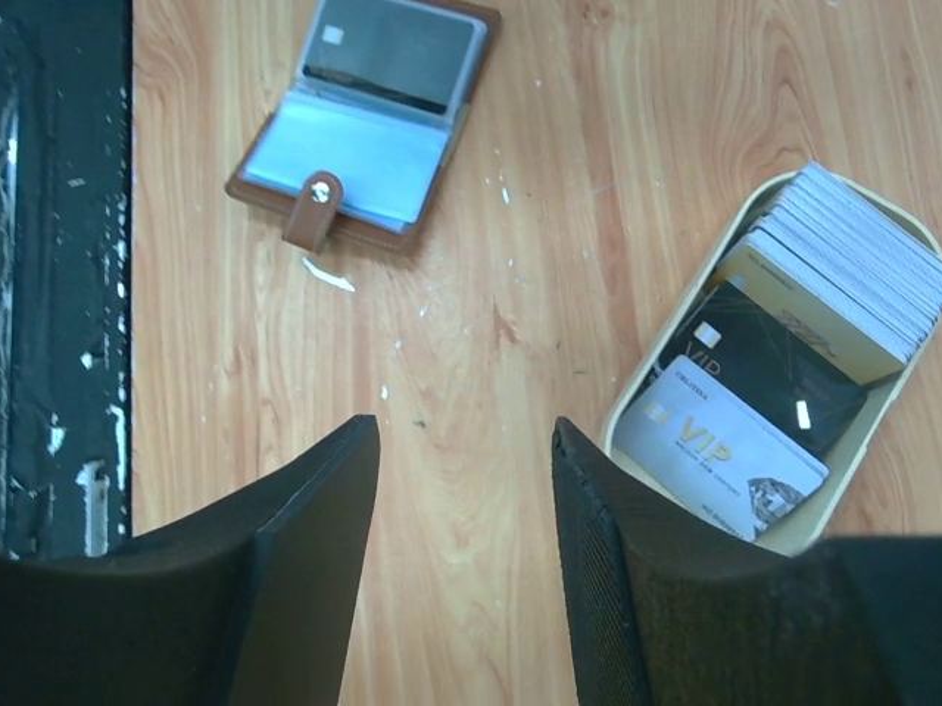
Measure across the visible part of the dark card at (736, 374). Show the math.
True size ~ 8.8 cm
Edges: (677, 330), (830, 445)
Size in pixels = sqrt((830 - 677)**2 + (445 - 330)**2) = 191 px
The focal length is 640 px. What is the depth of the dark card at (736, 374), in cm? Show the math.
Depth = focal length * true size / size in pixels = 640 * 8.8 / 191 = 29.5 cm
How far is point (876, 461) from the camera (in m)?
0.319
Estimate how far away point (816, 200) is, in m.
0.282
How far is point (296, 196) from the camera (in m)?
0.328
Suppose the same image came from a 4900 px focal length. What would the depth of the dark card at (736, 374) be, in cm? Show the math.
Depth = focal length * true size / size in pixels = 4900 * 8.8 / 191 = 225.8 cm
